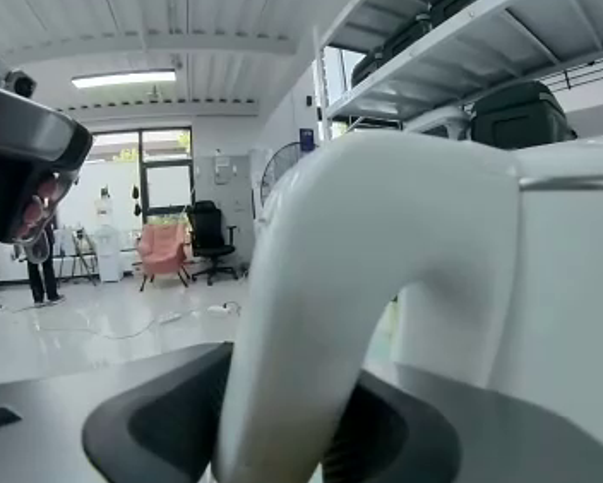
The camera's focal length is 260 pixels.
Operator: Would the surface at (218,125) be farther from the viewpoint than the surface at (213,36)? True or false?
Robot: True
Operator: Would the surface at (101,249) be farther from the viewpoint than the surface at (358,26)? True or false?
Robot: True
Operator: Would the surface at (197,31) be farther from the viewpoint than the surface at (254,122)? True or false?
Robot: False
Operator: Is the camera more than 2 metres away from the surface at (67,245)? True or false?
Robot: True
